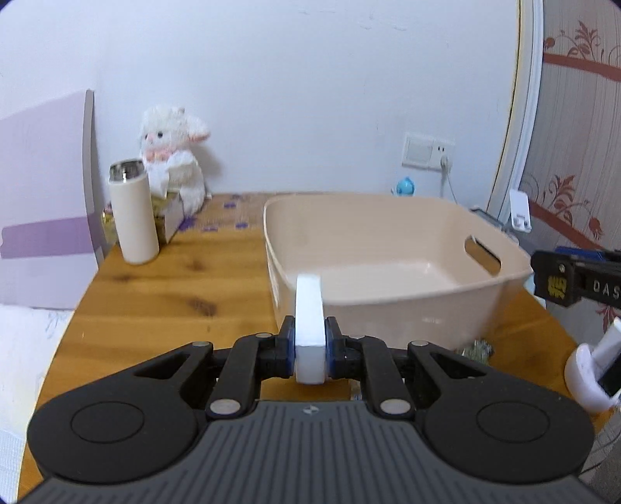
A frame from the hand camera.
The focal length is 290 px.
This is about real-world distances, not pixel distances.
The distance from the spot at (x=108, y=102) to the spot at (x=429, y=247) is seventy-three centimetres.
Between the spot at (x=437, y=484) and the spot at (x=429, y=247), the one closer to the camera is the spot at (x=437, y=484).
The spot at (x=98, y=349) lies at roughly twenty-five centimetres from the camera.
